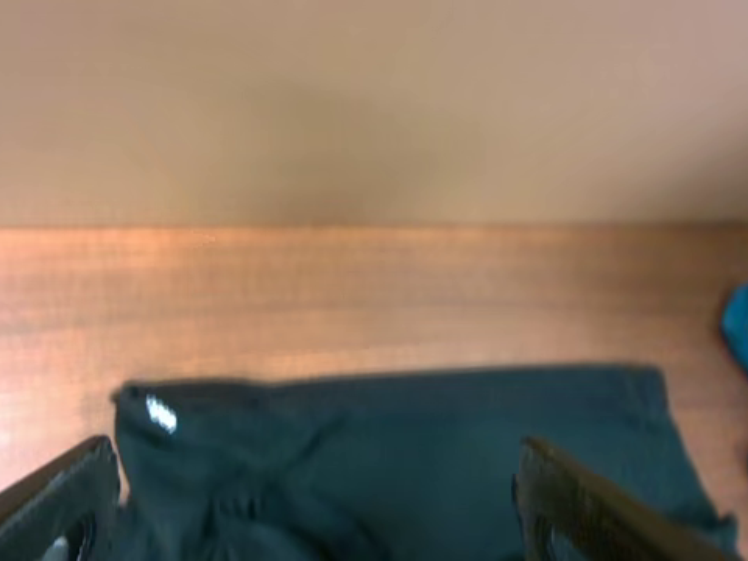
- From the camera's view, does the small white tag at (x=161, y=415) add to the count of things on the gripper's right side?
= no
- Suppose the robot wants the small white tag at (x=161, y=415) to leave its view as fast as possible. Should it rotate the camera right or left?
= right
